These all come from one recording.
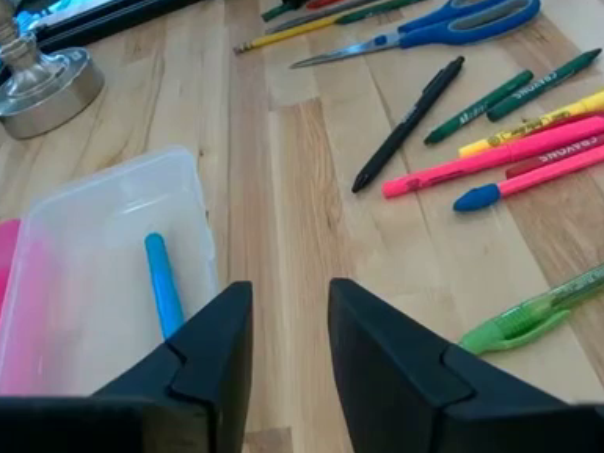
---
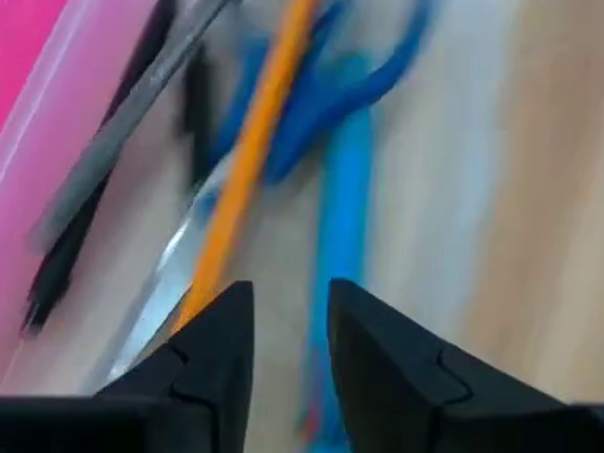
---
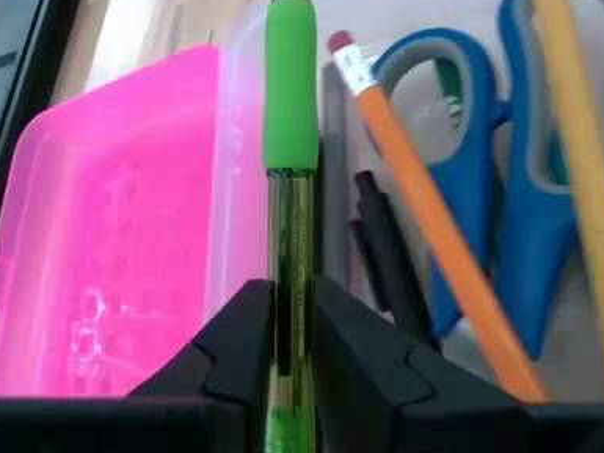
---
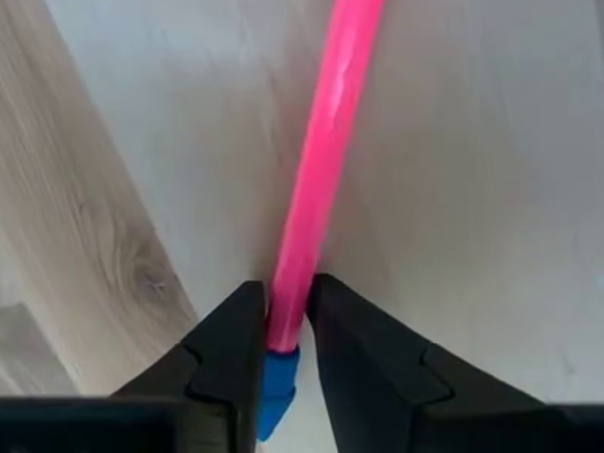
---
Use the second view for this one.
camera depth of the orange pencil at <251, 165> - 0.147m
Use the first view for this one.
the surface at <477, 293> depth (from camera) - 0.260m
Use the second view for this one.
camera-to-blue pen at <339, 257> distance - 0.146m
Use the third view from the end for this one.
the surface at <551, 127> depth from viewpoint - 0.175m
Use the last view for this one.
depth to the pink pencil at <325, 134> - 0.078m
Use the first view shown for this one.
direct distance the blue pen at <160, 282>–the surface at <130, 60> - 0.375m
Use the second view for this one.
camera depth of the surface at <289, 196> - 0.164m
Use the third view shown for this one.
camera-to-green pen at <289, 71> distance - 0.098m
